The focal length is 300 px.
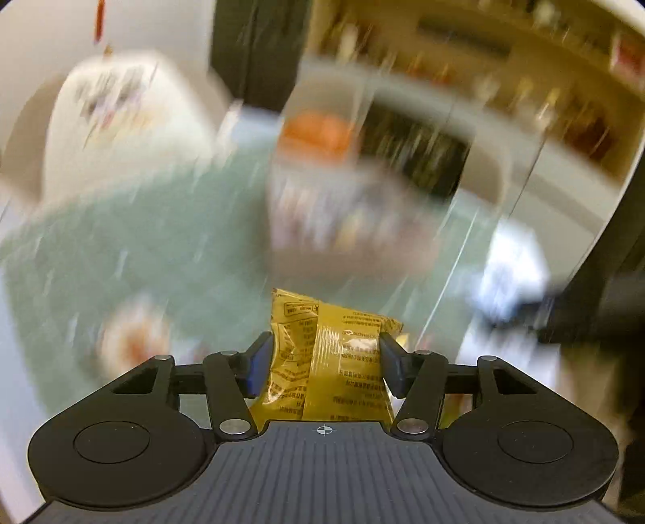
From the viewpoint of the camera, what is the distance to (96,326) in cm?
23.8

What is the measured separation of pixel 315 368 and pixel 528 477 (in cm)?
10.4

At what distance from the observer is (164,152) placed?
1.526 ft

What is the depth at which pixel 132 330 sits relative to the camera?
22.7cm

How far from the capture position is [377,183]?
47.4cm

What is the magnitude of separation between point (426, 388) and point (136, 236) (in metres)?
0.40

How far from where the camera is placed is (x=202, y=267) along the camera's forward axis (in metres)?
0.33

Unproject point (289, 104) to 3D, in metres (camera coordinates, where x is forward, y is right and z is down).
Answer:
(1.331, -0.168, -0.798)

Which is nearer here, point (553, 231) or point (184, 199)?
point (184, 199)

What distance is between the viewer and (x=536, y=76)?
0.91 meters

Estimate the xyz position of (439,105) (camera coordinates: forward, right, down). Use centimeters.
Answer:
(107.5, 49.1, -67.7)

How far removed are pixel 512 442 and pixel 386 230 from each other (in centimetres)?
39.1

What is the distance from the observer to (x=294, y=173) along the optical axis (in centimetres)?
43.6

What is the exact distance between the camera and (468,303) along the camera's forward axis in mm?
361

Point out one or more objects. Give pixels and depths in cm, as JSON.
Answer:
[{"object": "pinkish box", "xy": [347, 226], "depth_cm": 39.8}, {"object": "round cracker packet", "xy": [135, 343], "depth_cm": 21.9}, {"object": "pale green tablecloth", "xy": [133, 242], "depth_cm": 33.5}, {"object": "yellow snack packet", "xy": [329, 363], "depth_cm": 13.2}, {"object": "cream cushion", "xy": [121, 117], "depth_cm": 40.5}]

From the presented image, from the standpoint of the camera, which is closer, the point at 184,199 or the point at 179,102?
the point at 184,199

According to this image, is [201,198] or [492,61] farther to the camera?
[492,61]

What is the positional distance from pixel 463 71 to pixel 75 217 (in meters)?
1.57
